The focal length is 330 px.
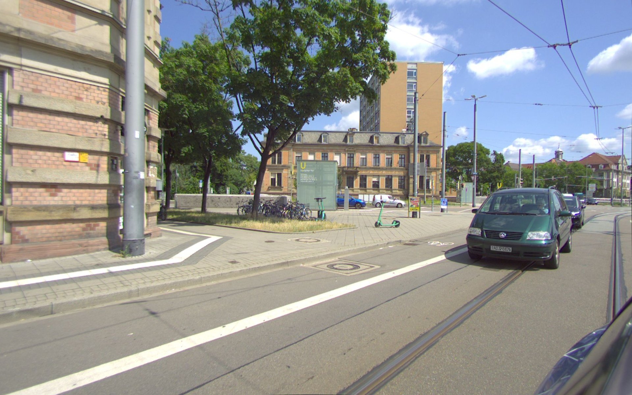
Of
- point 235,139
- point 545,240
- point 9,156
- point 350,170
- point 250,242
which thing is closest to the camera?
point 9,156

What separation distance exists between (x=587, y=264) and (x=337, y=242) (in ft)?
19.2

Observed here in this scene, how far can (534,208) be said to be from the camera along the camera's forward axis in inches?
324

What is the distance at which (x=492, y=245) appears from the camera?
721 cm

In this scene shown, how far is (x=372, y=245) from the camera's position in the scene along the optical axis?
941cm

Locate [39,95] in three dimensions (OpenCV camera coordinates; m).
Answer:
(-5.12, -1.77, 6.14)

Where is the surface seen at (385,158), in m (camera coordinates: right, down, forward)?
(14.71, -6.81, 65.25)

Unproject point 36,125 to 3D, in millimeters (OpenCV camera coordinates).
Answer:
(-5169, -1223, 6123)

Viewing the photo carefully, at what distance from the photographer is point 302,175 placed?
2781cm

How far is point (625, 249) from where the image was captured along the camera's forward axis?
9504 millimetres

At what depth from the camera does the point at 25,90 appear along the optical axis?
6.02 meters

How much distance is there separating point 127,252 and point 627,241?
15.2 metres

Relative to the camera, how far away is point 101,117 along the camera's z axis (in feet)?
22.7

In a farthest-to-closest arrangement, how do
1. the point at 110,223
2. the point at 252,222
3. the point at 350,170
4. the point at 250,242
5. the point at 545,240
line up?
the point at 350,170, the point at 252,222, the point at 250,242, the point at 110,223, the point at 545,240

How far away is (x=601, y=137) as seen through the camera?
75.3 feet

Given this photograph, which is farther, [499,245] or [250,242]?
[250,242]

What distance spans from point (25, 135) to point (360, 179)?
67.5 metres

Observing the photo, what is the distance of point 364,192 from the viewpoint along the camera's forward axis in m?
65.1

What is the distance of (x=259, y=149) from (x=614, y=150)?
3299cm

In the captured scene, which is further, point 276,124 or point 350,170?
point 350,170

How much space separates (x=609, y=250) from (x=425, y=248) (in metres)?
5.10

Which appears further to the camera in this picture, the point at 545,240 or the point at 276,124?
the point at 276,124

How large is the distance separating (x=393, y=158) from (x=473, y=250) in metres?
59.6
